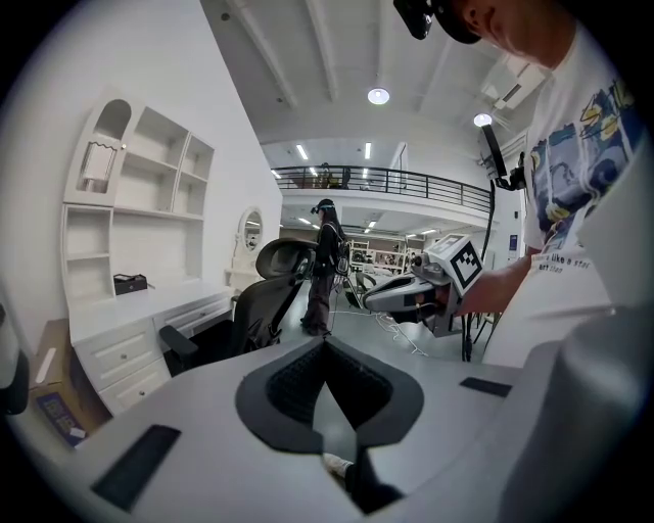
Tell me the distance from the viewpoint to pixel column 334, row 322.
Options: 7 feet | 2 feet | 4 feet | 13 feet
7 feet
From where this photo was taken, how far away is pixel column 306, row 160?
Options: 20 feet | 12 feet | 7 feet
20 feet
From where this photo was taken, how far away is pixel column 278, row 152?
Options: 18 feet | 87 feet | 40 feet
18 feet
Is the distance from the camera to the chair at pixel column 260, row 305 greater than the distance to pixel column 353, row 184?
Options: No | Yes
No
